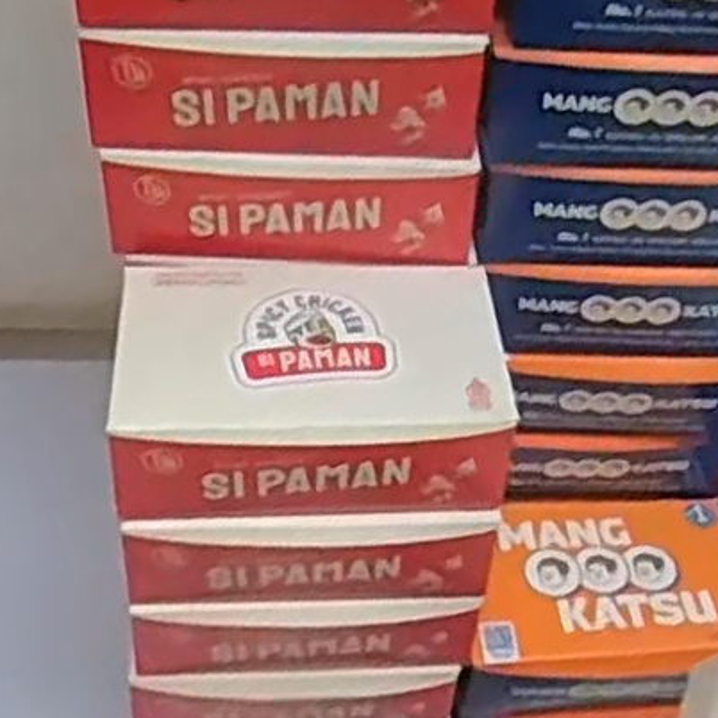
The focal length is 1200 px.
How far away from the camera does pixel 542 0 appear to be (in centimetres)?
51.2

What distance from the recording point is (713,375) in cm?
65.7

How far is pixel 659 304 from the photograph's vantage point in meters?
0.624

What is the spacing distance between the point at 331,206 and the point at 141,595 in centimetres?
20.7

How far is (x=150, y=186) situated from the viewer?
565 mm

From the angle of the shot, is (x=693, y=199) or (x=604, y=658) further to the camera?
(x=604, y=658)

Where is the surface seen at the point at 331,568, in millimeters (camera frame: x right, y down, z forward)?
(-13, 99, 574)

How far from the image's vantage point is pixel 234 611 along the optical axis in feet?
1.961

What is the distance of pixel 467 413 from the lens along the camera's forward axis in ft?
1.736

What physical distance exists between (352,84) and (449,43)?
0.046m

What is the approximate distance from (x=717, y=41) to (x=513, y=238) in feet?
0.458

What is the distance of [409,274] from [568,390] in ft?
0.452

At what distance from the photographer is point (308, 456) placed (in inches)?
20.66

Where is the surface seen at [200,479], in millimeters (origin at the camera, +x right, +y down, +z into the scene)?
(-69, 53, 532)

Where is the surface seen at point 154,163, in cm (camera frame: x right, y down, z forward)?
(-9.4, -9.1, 55.5)

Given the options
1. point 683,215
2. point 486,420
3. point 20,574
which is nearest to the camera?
point 486,420

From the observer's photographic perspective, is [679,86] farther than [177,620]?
No

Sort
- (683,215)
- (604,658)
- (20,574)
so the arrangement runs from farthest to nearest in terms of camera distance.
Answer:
1. (20,574)
2. (604,658)
3. (683,215)

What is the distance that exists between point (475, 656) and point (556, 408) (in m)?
0.144

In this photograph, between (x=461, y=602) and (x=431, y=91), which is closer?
(x=431, y=91)

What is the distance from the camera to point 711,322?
2.075ft

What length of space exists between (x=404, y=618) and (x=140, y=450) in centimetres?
17.3

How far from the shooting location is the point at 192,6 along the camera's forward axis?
0.499 metres
